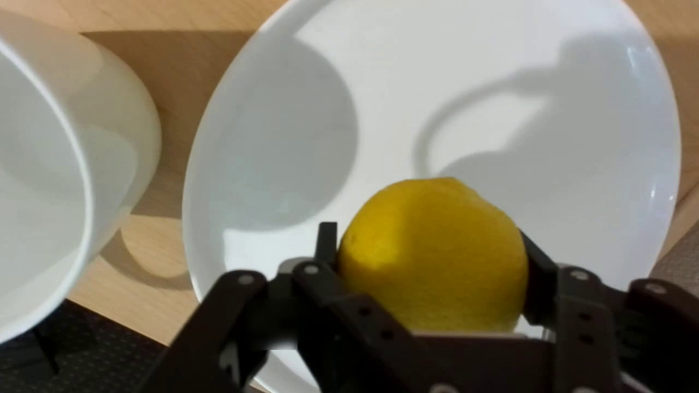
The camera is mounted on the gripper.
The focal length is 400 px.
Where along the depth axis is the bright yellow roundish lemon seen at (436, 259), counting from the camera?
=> 12.6 centimeters
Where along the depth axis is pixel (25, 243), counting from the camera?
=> 15.6 centimeters
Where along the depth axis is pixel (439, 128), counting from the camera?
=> 20.3 centimeters
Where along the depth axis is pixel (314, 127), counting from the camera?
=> 19.1 centimeters
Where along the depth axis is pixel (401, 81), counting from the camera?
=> 19.1 centimeters
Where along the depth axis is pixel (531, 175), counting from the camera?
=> 22.0 centimeters
